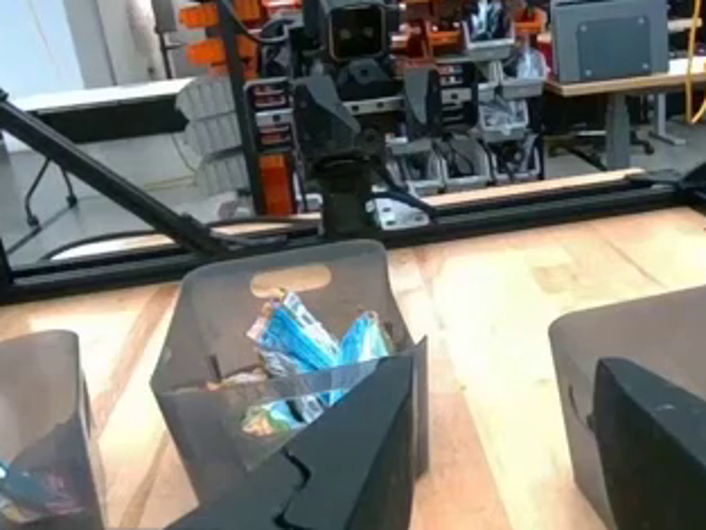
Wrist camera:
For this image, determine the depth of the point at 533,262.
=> 0.66 metres
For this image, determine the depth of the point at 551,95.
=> 2.39 metres
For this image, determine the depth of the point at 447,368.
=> 0.50 metres
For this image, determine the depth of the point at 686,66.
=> 2.28 metres
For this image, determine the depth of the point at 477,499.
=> 0.37 metres
